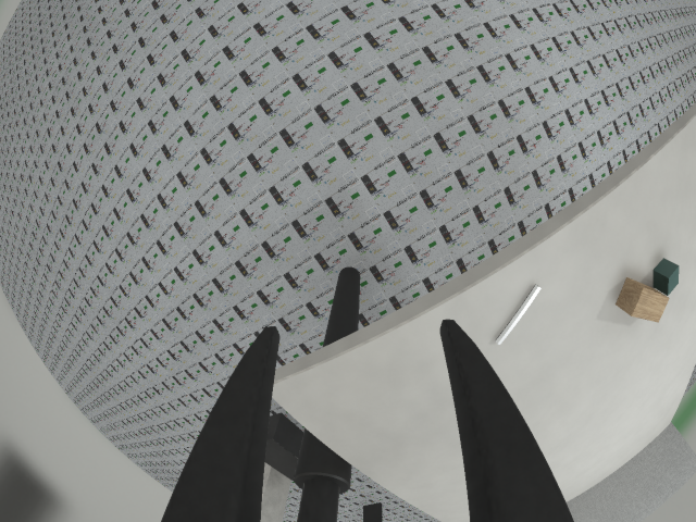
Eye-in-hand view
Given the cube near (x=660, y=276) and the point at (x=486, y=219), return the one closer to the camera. The cube near (x=660, y=276).
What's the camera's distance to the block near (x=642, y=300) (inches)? About 7.6 in.
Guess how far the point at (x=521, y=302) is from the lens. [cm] About 23.7 cm.
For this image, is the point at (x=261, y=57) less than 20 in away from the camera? No.
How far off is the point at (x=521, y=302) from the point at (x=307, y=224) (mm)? About 937 mm.
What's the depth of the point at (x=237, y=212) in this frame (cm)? About 109.0 cm.
